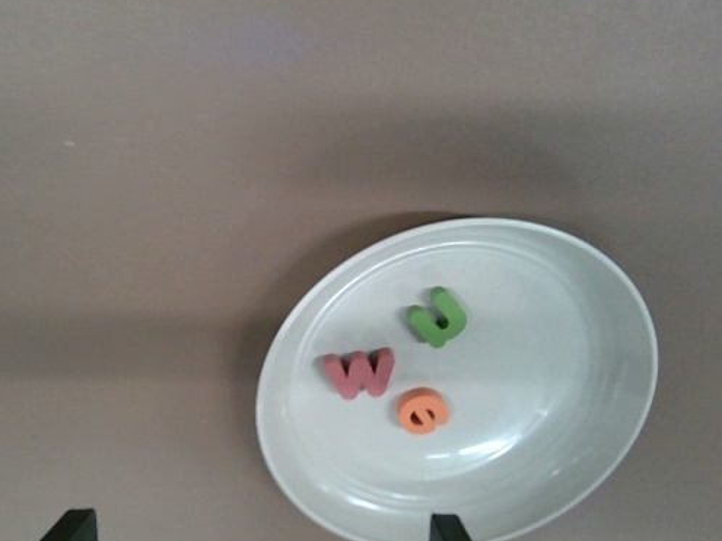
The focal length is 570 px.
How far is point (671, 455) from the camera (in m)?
0.329
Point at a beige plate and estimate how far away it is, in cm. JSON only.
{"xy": [594, 449], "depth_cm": 30.4}
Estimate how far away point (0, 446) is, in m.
0.308
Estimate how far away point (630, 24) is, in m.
0.228
